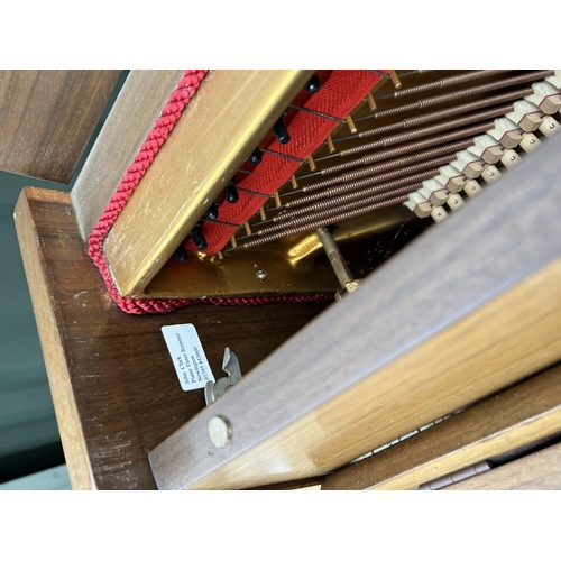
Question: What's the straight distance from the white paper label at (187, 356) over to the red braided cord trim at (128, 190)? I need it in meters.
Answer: 0.168 m

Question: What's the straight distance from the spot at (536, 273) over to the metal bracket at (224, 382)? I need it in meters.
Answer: 0.354 m

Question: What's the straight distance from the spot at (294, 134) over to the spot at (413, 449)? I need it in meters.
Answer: 0.276 m

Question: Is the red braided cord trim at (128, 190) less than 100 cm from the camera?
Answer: yes

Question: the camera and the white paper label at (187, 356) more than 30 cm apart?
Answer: yes

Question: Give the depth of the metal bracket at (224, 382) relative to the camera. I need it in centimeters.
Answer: 80.9 cm

